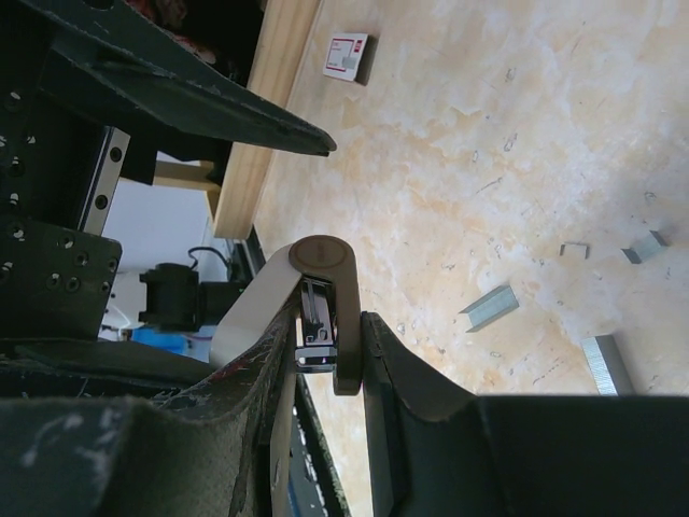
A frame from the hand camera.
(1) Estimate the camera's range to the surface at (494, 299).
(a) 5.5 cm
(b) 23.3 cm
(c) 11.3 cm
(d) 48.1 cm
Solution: b
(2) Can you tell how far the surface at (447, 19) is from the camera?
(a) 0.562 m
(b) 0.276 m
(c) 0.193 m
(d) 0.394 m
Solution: b
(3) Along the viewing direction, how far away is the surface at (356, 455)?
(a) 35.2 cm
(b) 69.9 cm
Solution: a
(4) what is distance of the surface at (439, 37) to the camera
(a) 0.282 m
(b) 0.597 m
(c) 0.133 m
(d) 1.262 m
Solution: a
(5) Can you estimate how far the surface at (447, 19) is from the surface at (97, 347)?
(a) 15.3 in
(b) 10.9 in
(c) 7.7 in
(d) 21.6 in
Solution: b
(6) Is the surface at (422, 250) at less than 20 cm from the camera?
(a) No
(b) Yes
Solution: a
